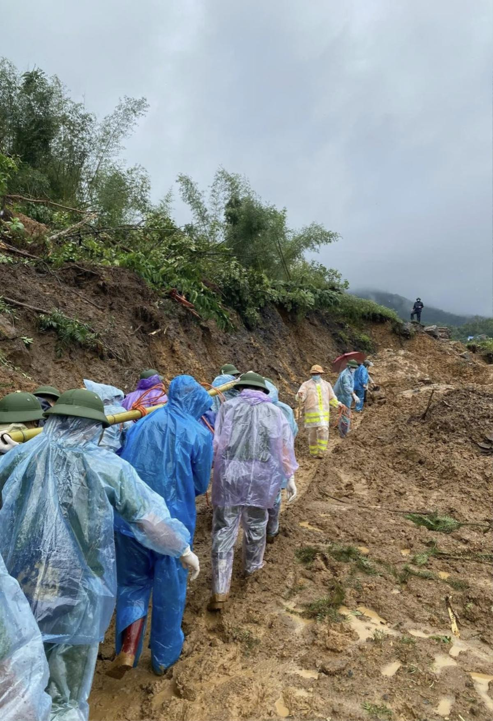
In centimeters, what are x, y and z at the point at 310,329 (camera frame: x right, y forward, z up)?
(262, 1812, 126)

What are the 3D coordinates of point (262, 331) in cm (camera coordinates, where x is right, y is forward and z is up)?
(51, 1409, 91)

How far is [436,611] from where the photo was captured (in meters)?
3.12

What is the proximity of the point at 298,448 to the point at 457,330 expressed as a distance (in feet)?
134

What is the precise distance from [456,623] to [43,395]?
3.62 meters

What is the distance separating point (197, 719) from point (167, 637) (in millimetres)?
487

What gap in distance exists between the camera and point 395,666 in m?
2.53

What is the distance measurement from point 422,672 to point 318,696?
0.62 m

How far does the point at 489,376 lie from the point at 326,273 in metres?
9.04

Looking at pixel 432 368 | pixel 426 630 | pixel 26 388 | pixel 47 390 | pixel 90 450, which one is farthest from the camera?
pixel 432 368

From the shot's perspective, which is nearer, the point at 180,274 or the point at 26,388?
the point at 26,388

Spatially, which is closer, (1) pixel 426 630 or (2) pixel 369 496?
(1) pixel 426 630

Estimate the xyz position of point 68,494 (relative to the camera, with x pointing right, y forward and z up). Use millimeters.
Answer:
(-768, 1918, -576)

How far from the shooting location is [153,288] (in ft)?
31.3

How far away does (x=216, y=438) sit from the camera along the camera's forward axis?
372 cm

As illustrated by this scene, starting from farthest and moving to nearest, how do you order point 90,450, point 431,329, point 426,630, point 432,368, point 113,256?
point 431,329
point 432,368
point 113,256
point 426,630
point 90,450

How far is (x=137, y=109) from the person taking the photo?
13602mm

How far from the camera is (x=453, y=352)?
67.3 feet

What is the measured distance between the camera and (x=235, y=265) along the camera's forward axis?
1284cm

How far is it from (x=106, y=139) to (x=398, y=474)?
12962 mm

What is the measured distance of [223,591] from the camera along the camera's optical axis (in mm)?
3264

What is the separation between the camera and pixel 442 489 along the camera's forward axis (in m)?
5.76
